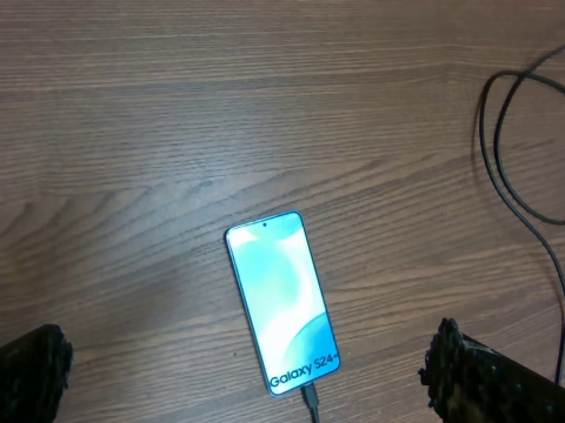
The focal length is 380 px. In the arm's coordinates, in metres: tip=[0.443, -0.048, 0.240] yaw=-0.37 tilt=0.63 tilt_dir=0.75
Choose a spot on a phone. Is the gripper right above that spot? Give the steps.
Phone: at (267, 242)
Where the gripper would land: (165, 277)
Error right in the image ≈ 0.090 m
Error up in the image ≈ 0.032 m
Image right, in the arm's axes = (cos(yaw), sin(yaw)) = (cos(-0.37), sin(-0.37)) = (0.932, -0.362)
Image up, in the arm's axes = (-sin(yaw), cos(yaw)) = (0.362, 0.932)
Move = error right · image right + error up · image up = 0.090 · (0.932, -0.362) + 0.032 · (0.362, 0.932) = (0.095, -0.003) m
Target = tip + move = (0.443, -0.048) + (0.095, -0.003) = (0.538, -0.051) m
Length of the move = √(0.095² + (-0.003)²) = 0.095 m
Lined up (within 0.02 m)? 0.095 ≥ 0.02, so no
